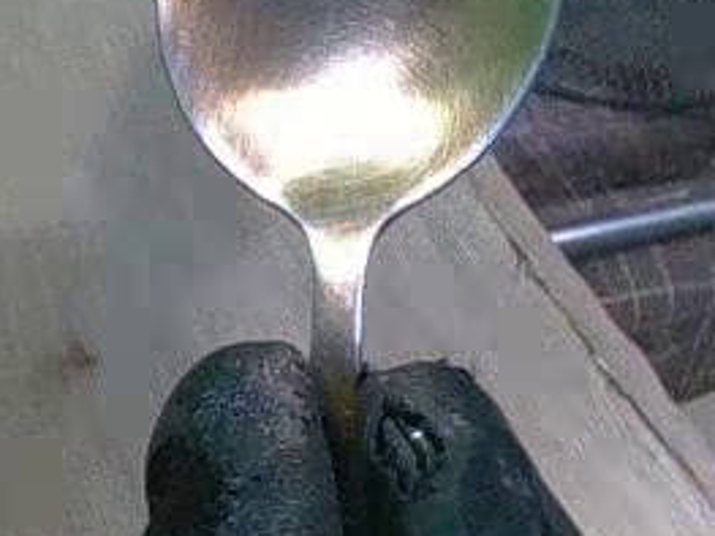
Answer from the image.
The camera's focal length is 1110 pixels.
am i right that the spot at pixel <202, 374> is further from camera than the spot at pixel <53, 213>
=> no
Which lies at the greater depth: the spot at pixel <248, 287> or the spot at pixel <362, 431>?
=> spot at pixel <248, 287>
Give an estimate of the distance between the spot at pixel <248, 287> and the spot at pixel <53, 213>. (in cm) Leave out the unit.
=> 4.5
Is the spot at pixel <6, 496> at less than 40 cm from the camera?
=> yes
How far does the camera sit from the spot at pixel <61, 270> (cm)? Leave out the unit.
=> 21.6
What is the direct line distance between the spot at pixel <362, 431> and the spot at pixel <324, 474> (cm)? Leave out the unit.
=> 0.8
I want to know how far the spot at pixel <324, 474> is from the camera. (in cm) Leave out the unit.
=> 8.0
